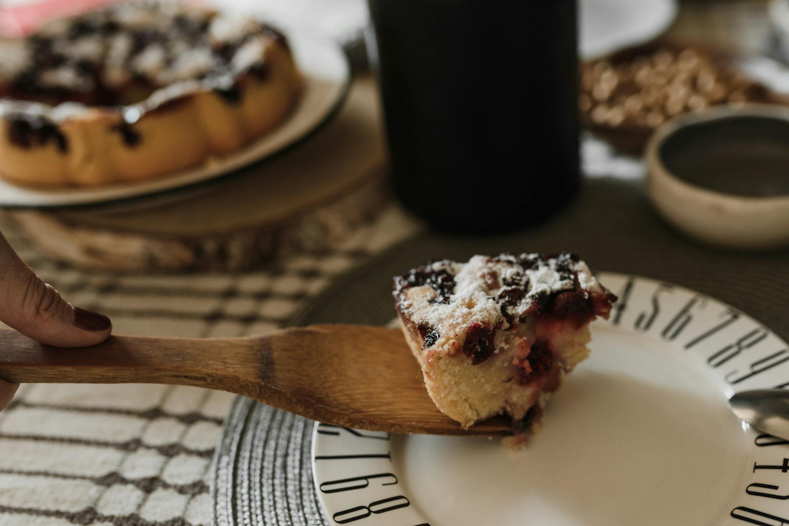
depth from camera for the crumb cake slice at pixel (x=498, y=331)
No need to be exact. Depth: 38 cm.
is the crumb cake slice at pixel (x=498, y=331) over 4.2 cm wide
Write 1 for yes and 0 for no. 1
